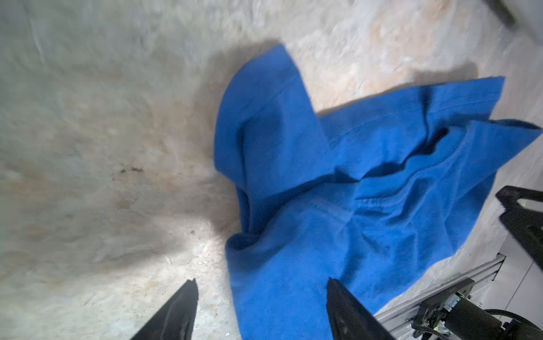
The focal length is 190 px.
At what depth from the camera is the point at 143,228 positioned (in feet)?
0.33

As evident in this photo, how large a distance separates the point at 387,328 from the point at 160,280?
35.1cm

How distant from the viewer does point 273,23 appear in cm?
9.6

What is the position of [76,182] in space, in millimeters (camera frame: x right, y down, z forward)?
(-81, 1, 82)

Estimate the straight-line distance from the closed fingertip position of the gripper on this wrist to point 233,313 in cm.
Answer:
7.1

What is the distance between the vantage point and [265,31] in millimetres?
96

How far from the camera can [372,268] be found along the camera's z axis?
166mm

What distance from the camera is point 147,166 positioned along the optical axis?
0.301 feet

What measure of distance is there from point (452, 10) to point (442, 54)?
0.03m

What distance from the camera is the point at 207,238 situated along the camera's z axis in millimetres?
117

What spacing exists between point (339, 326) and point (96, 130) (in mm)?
129

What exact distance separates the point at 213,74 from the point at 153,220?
0.08 m

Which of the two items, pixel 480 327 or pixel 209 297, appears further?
pixel 480 327

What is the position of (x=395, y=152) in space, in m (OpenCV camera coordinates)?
(0.105, -0.020, 0.151)

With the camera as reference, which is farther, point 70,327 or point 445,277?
point 445,277

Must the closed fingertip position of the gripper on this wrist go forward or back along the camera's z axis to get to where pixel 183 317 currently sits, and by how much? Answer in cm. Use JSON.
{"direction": "back", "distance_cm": 2.0}

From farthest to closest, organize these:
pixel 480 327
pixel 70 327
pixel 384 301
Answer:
pixel 480 327 > pixel 384 301 > pixel 70 327

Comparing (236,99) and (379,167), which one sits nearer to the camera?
(236,99)

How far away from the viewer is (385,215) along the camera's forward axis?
0.16m

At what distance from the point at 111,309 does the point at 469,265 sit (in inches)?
23.28

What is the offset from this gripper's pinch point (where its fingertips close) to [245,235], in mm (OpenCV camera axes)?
(-11, -19, 22)

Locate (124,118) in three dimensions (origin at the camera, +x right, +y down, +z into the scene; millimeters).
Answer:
(-61, -25, 83)

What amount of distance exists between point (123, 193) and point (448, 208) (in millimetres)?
280

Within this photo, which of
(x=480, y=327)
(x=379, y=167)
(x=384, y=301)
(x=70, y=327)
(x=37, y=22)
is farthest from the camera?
(x=480, y=327)

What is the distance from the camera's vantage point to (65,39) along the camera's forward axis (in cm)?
6.9

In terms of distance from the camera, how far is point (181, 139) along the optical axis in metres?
0.10

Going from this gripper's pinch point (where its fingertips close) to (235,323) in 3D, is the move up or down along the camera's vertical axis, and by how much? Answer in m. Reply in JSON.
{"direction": "down", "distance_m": 0.055}
